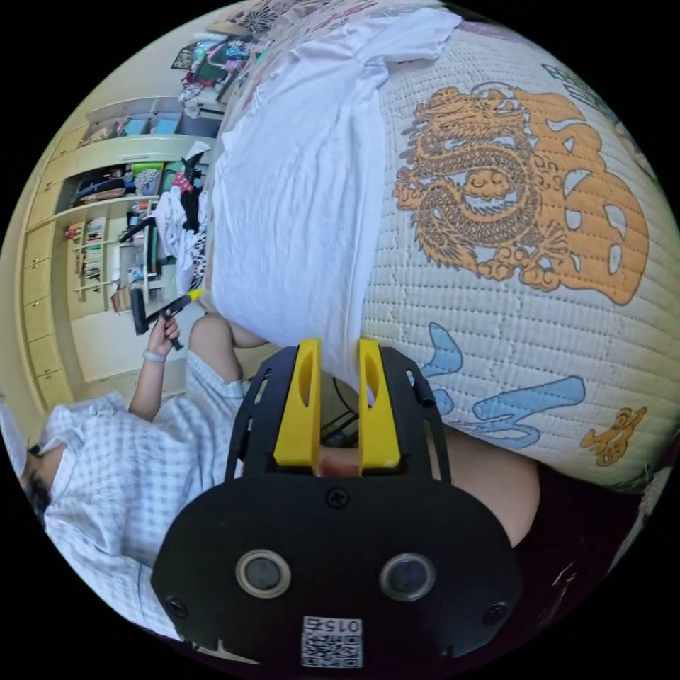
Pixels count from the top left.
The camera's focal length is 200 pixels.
pixel (452, 207) depth from viewpoint: 9.6 centimetres
pixel (258, 254) depth from viewpoint: 27.3 centimetres
pixel (271, 189) depth from viewpoint: 21.7 centimetres
